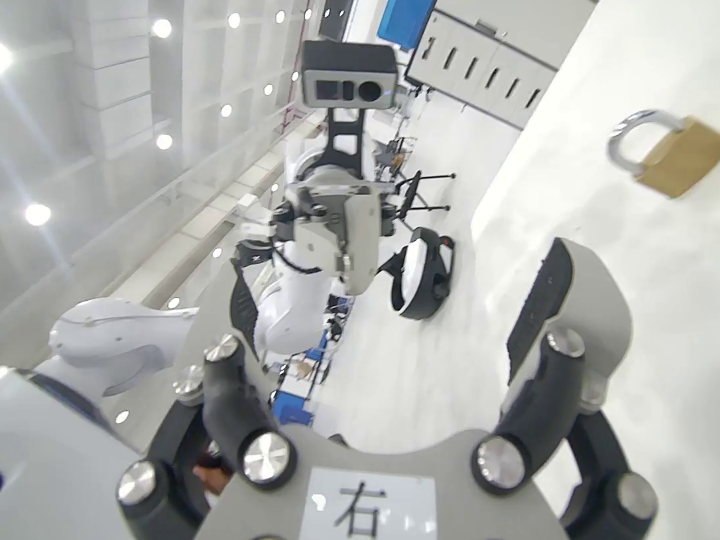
**Looking at the picture, what's the actual width of the padlock?**
Roughly 1.7 in.

**whats closer to the camera the desk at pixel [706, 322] or the padlock**
Pretty sure it's the desk.

**Distance, the padlock at pixel [673, 155] to the desk?**
Roughly 3.7 in.

